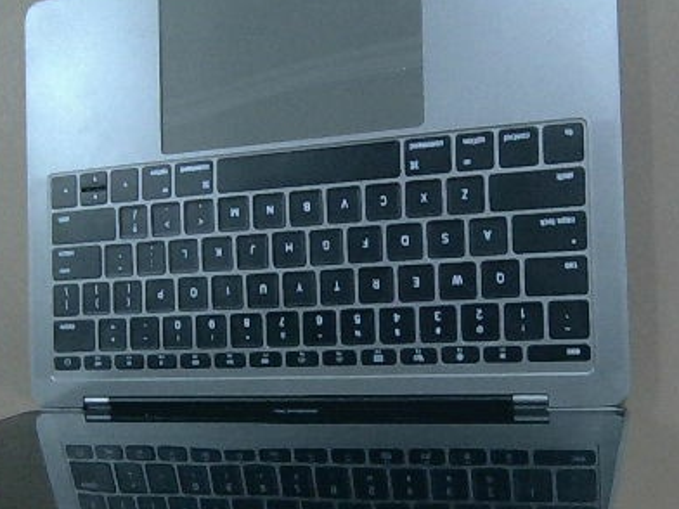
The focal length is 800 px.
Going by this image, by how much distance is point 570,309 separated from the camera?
32.9 cm

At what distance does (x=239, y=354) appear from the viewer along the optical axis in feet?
1.276

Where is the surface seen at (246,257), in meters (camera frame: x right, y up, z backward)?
(-0.044, -0.002, -0.391)

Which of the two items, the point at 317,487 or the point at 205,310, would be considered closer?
the point at 317,487

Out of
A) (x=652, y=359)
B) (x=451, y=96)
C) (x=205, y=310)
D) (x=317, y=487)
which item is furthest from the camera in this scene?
(x=205, y=310)

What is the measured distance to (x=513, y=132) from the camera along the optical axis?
34.6 centimetres

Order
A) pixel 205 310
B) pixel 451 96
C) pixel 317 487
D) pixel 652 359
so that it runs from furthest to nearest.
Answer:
1. pixel 205 310
2. pixel 451 96
3. pixel 652 359
4. pixel 317 487

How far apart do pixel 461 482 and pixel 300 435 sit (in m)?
0.102

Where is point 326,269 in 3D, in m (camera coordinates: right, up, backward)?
(-0.006, -0.007, -0.375)

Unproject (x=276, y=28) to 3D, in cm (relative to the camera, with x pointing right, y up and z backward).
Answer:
(-2.9, 10.7, -39.6)

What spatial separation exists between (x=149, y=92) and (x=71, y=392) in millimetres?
159

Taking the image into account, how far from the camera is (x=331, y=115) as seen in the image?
0.381 m

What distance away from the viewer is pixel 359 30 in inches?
14.92

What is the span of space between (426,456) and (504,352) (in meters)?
0.068

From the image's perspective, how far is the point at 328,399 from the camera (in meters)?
0.371

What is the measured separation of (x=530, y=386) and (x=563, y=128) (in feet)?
0.364

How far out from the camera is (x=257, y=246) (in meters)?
0.390

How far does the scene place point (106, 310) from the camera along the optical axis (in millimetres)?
421

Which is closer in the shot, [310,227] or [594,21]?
[594,21]

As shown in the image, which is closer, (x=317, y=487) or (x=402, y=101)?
(x=317, y=487)

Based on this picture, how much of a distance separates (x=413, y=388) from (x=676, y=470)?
4.60 inches

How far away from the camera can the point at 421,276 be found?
1.169ft

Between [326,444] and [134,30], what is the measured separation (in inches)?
9.39
